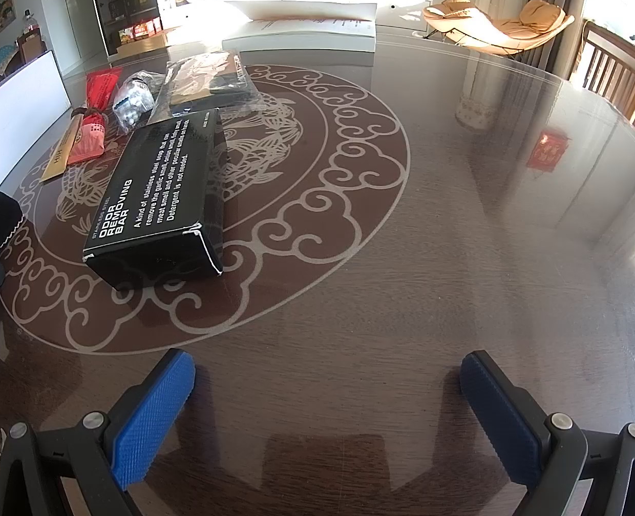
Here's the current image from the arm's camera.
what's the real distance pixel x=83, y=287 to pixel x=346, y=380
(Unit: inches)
6.9 inches
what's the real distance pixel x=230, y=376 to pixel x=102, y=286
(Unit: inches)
4.2 inches
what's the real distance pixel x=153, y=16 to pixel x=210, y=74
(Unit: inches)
142.9 inches
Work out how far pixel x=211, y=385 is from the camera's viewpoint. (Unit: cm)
13.4 centimetres
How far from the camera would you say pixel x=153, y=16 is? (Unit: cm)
235.3 centimetres
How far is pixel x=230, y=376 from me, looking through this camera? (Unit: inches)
5.4 inches
